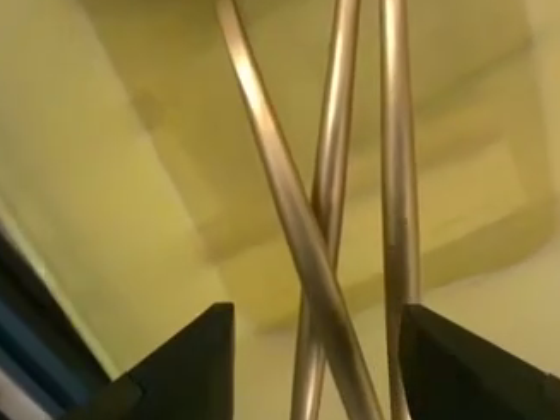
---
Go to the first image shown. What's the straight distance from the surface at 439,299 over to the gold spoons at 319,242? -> 8.8cm.
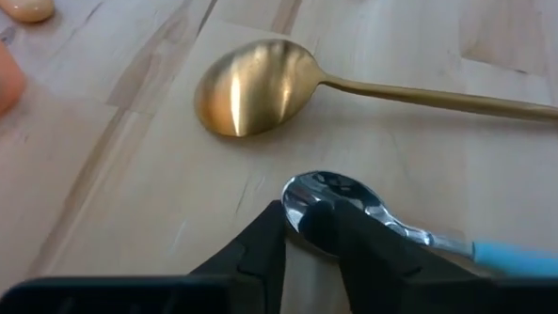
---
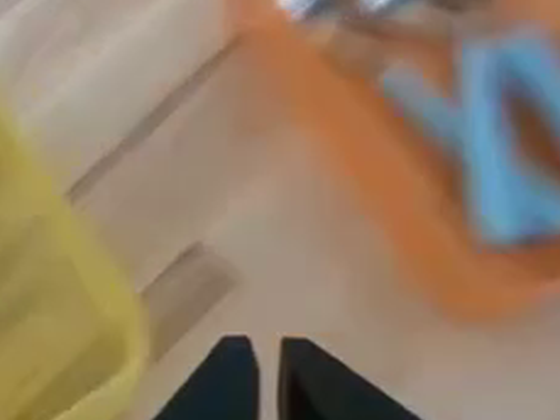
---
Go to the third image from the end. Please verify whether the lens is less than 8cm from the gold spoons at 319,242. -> No.
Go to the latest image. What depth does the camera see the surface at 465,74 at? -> 30.2cm.
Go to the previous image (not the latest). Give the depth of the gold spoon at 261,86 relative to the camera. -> 12.4cm.
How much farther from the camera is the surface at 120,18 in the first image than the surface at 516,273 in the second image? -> 4.3cm.
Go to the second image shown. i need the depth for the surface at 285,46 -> 13.0cm.
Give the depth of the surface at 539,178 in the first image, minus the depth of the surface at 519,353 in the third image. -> -11.2cm.
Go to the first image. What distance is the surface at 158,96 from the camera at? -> 15.5cm.
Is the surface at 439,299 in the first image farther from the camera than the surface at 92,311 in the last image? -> No.
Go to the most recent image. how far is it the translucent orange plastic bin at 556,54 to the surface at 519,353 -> 11.0cm.
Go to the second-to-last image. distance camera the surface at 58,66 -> 13.6cm.
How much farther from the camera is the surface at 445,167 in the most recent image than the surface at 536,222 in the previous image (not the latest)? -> 18.7cm.
